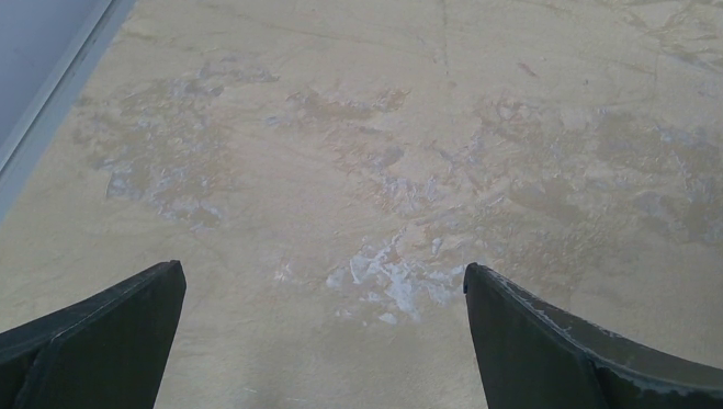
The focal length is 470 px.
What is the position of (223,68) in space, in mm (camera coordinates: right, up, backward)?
(-90, 89, -302)

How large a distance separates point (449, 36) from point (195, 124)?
0.175 metres

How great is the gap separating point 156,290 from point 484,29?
0.278 meters

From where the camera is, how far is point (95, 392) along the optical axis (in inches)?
3.77

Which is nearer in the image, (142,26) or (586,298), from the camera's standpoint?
(586,298)

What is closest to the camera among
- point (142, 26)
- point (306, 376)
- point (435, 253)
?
point (306, 376)

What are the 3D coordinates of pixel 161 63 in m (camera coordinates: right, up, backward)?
(-0.132, 0.094, -0.305)

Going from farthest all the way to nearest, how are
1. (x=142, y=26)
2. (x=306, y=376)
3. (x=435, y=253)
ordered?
(x=142, y=26), (x=435, y=253), (x=306, y=376)

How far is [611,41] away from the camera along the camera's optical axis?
0.314 metres

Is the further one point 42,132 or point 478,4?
point 478,4

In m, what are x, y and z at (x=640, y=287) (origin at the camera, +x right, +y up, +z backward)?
(0.136, -0.041, -0.234)

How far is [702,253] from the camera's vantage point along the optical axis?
0.795 ft

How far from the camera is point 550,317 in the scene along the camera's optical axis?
0.102 m

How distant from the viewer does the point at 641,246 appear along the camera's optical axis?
244 millimetres

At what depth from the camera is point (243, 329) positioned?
0.223 meters

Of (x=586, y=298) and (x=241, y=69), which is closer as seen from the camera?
(x=586, y=298)

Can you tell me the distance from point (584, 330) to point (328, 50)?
0.258 m

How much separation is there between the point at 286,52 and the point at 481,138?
0.454ft

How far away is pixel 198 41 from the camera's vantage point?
315mm

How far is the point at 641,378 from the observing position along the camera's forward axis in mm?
67

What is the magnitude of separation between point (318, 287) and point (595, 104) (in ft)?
0.655

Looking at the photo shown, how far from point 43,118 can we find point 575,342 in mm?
336

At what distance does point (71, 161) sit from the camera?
0.268 meters
